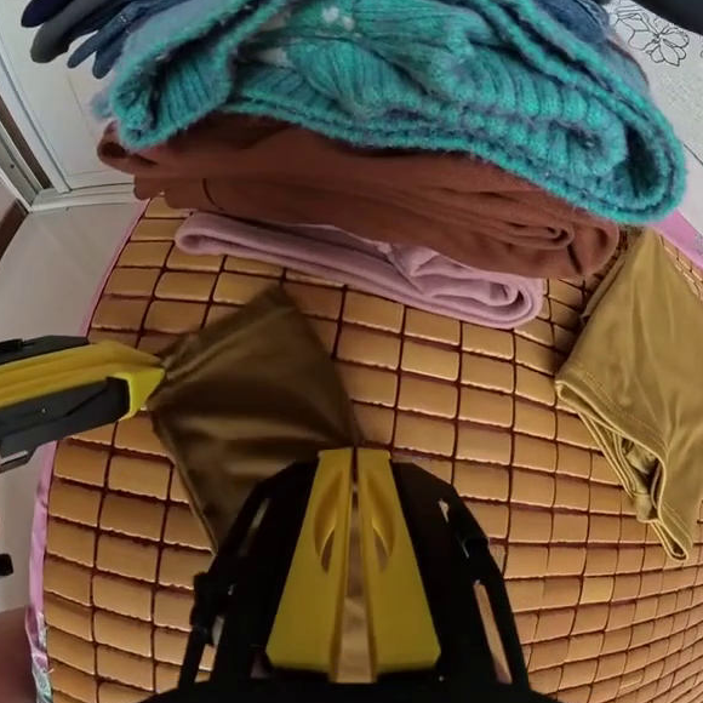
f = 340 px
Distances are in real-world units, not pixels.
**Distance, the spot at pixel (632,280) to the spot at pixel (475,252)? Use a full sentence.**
The distance separating the spot at pixel (632,280) and the spot at pixel (475,252) is roughly 218 mm.

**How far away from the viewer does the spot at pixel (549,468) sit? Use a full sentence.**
In camera coordinates, the spot at pixel (549,468) has a depth of 206 mm.

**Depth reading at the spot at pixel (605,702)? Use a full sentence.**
The distance between the lens and the spot at pixel (605,702) is 138 mm.

